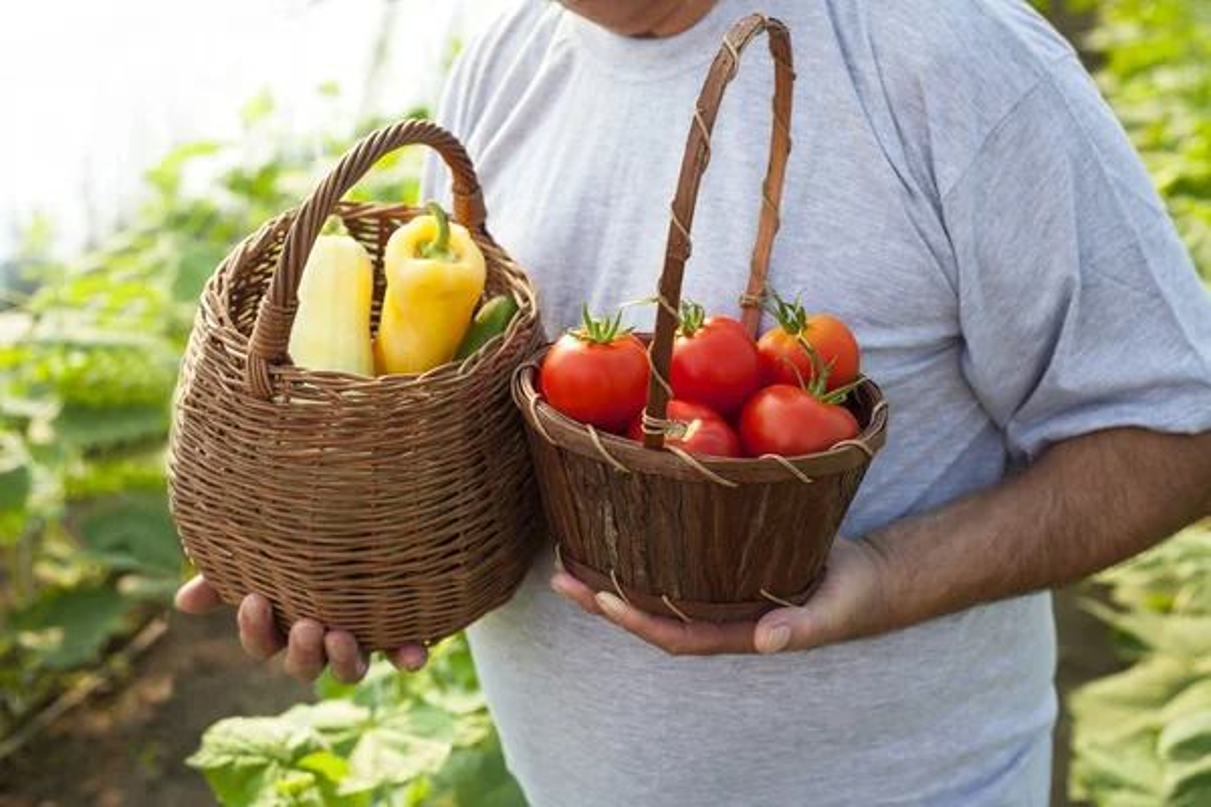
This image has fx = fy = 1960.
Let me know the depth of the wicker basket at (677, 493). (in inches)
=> The depth is 49.0 inches.
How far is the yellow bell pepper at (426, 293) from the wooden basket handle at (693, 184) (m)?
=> About 0.270 meters apart.
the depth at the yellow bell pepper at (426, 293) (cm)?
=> Depth: 139.9 centimeters.
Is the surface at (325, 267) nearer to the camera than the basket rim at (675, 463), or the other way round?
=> That's the basket rim at (675, 463).
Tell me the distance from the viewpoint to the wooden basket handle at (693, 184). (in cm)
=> The wooden basket handle at (693, 184) sits about 120.7 centimeters away.
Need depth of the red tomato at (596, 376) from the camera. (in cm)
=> Looks like 127.8 centimeters.
